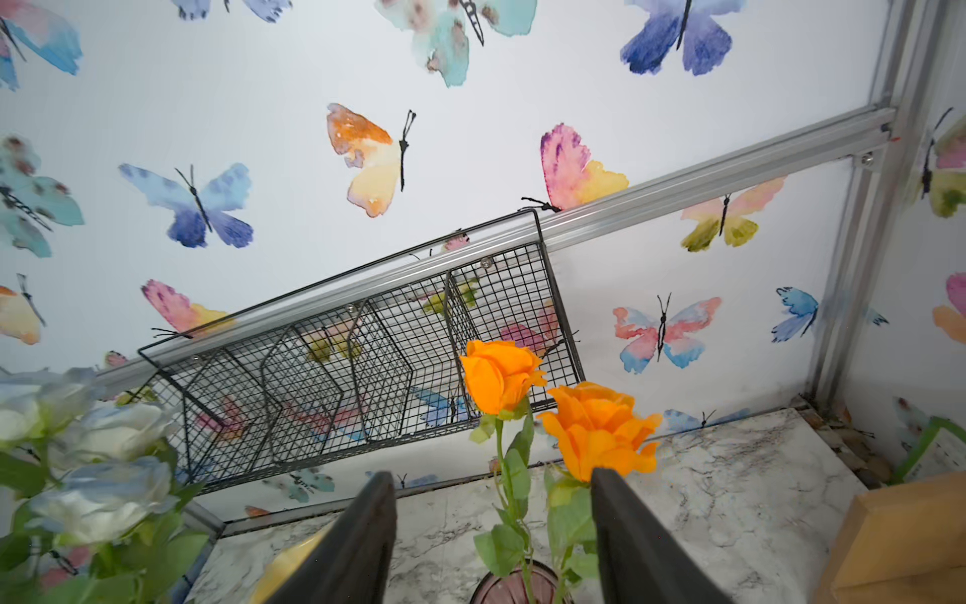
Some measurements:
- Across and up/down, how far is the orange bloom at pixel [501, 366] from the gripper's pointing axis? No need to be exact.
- 1 centimetre to the right and 7 centimetres down.
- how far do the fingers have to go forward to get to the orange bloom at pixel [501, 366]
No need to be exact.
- Approximately 15 centimetres.
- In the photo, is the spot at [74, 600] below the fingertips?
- Yes.
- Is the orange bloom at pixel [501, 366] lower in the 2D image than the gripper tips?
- No.
